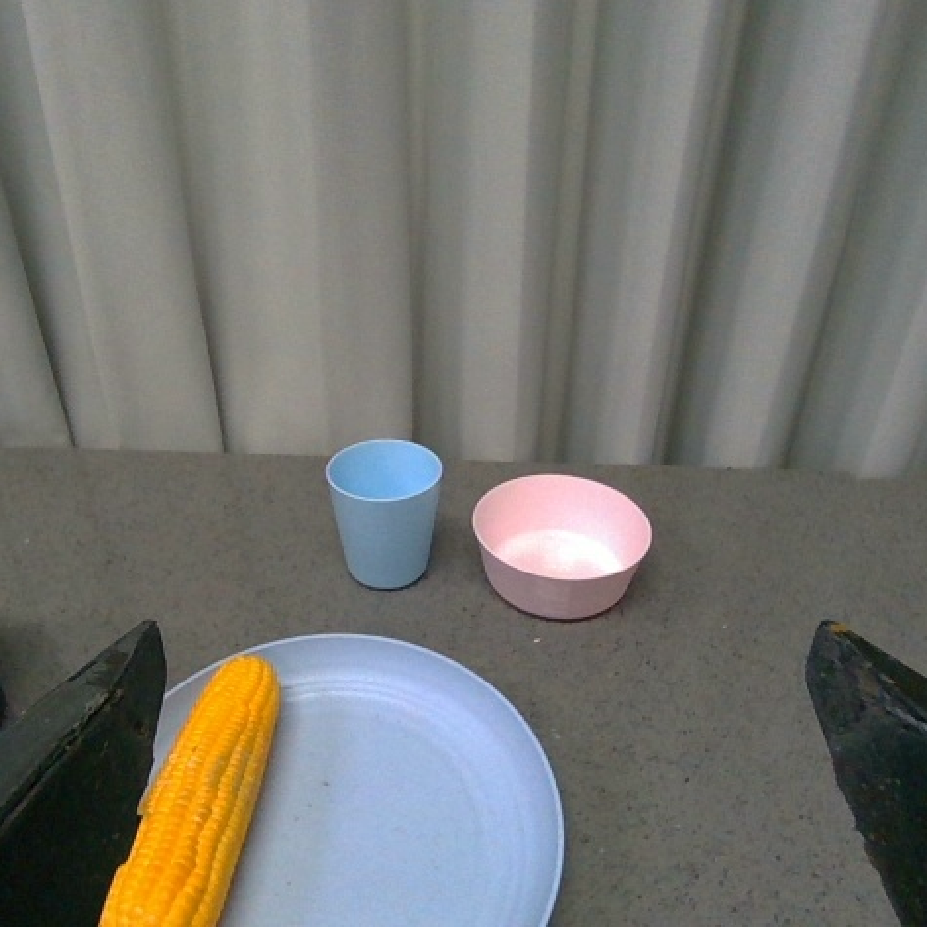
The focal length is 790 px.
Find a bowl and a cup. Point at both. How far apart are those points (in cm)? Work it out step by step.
Bowl: at (566, 543), depth: about 57.5 cm
Cup: at (381, 480), depth: about 56.0 cm
Gap across the image: about 14.3 cm
Depth gap = 57.5 - 56.0 = 1.5 cm
Total distance = sqrt(gap across the image^2 + depth gap^2) = sqrt(14.3^2 + 1.5^2) = 14.4 cm
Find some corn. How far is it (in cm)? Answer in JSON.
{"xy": [173, 878], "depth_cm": 30.5}
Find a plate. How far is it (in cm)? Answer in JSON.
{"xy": [409, 804], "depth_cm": 38.8}
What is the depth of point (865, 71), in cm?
52.2
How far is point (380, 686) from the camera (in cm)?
44.8
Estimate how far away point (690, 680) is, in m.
0.46
